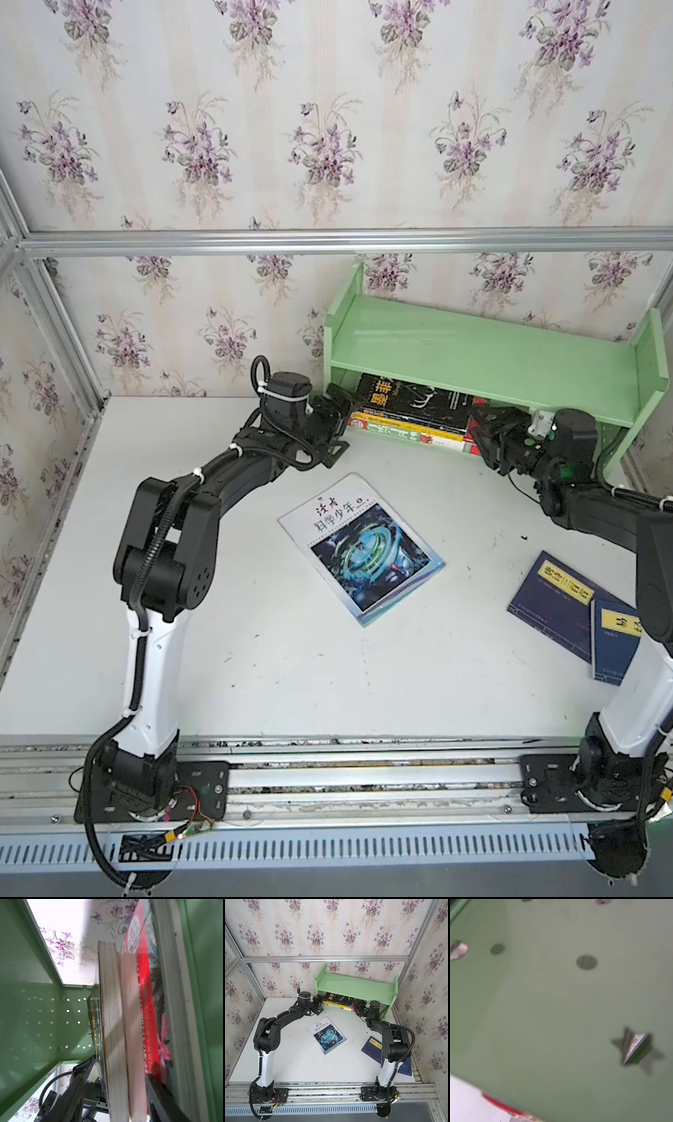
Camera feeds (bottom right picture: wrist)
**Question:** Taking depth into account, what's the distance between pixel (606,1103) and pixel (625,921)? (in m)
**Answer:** 0.061 m.

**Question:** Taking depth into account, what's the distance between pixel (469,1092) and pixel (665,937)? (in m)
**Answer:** 0.350 m.

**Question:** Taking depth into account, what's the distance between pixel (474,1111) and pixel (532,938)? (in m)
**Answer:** 0.381 m.

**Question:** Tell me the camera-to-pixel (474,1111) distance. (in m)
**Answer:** 0.345 m.

